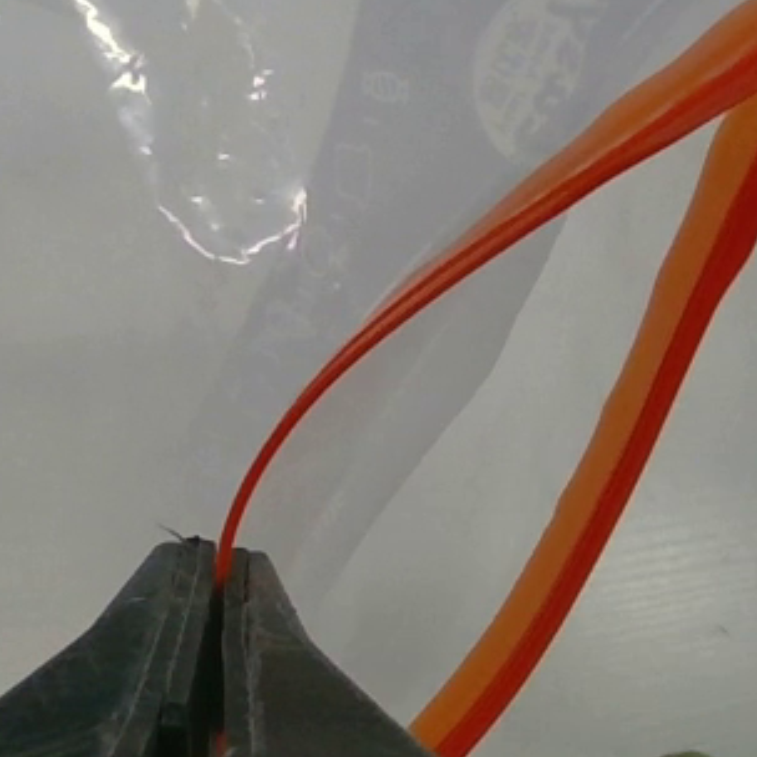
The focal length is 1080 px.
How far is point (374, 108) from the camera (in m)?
0.40
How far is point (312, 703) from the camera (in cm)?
9.2
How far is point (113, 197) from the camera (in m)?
0.36
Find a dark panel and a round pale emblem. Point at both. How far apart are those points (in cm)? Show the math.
Dark panel: pixel (432, 160), depth ≈ 39.7 cm
Round pale emblem: pixel (546, 46), depth ≈ 42.4 cm
Offset in the image plane ≈ 7.2 cm
Depth offset = 42.4 − 39.7 = 2.7 cm
Total distance = √(offset in the image plane² + depth offset²) = √(7.2² + 2.7²) = 7.7 cm
